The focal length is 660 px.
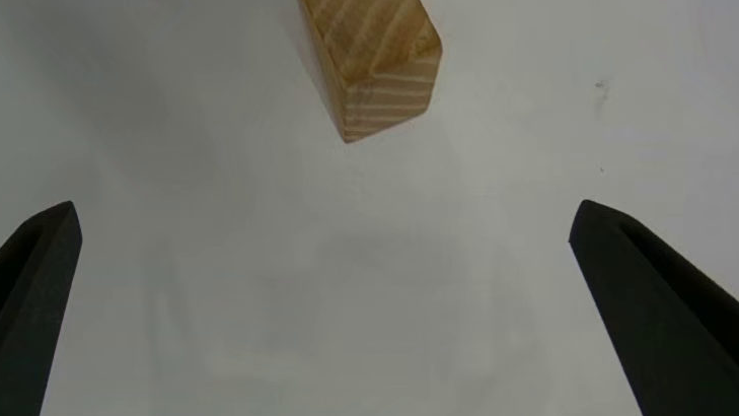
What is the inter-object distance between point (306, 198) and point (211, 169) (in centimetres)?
2.9

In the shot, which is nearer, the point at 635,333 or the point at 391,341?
the point at 635,333

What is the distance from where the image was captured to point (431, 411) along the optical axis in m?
0.238

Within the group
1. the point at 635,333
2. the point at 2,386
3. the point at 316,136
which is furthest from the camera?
the point at 316,136

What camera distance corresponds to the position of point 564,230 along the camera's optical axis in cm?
22.2

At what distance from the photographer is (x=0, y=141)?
0.510 ft

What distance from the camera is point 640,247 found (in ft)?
0.359

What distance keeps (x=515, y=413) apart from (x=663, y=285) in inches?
6.44

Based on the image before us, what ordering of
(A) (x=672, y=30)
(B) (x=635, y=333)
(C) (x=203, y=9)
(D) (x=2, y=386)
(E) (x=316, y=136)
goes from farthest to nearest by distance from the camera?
1. (A) (x=672, y=30)
2. (E) (x=316, y=136)
3. (C) (x=203, y=9)
4. (B) (x=635, y=333)
5. (D) (x=2, y=386)

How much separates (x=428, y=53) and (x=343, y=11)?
0.074ft

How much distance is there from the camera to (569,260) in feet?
0.746

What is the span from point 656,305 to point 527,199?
0.112 m

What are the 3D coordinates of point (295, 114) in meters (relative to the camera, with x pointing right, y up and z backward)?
(-0.021, 0.025, -0.178)

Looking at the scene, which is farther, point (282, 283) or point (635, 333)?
point (282, 283)

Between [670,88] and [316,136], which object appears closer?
[316,136]

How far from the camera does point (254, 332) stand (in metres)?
0.201

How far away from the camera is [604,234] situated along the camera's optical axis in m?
0.118

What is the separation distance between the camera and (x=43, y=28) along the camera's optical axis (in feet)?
0.490

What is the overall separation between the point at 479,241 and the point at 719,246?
9.3 centimetres

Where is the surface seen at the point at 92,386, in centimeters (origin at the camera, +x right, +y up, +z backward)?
(-8.6, -5.5, -19.1)

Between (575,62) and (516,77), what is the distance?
0.018 metres

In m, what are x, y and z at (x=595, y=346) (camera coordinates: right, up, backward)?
(0.082, -0.051, -0.248)

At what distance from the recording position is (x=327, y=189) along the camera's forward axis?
189 mm
